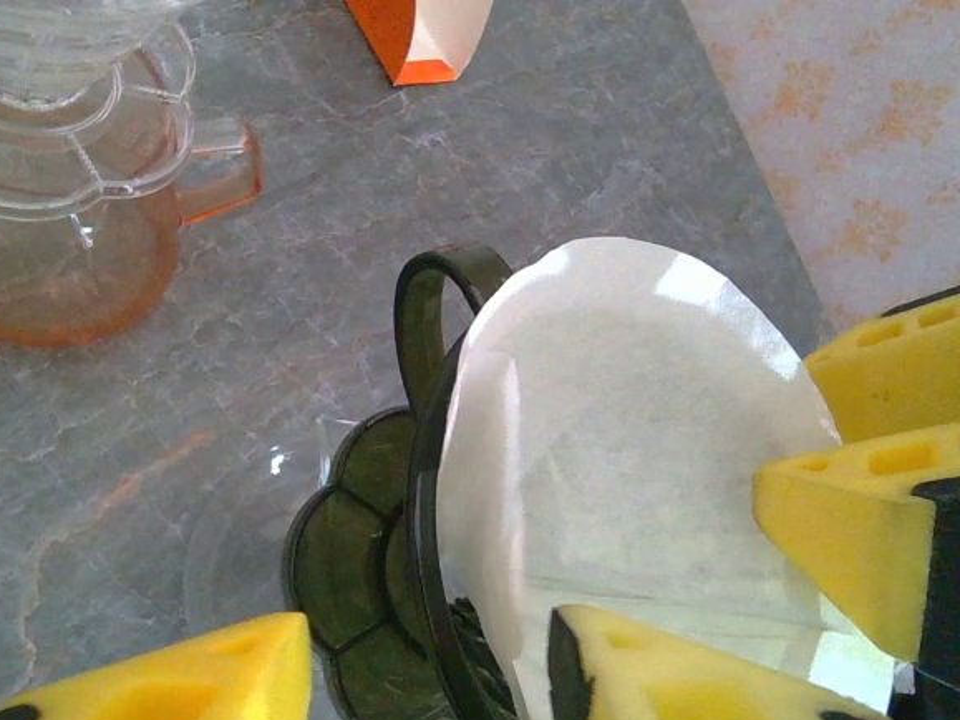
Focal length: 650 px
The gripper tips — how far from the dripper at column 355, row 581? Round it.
8 cm

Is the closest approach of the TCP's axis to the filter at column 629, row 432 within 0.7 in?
No

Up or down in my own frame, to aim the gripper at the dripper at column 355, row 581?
Down

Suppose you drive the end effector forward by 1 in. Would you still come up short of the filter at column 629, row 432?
Yes

